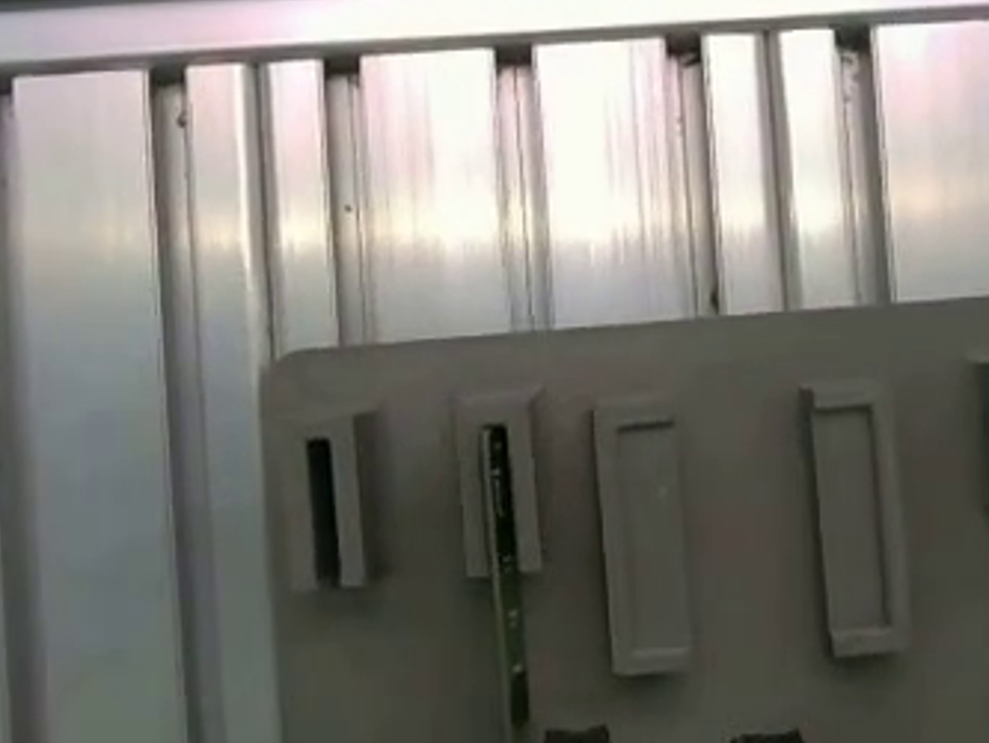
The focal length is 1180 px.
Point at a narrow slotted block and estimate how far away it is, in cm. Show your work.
Position in the image: (850, 417)
Edge pixels: (845, 385), (872, 654)
Apparent size = sqrt((872 - 845)**2 + (654 - 385)**2) = 270 px
True size ~ 5.8 cm
Depth = focal length * true size / apparent size = 1180 * 5.8 / 270 = 25.3 cm
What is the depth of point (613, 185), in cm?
27.4
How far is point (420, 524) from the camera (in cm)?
26.1
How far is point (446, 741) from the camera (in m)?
0.261
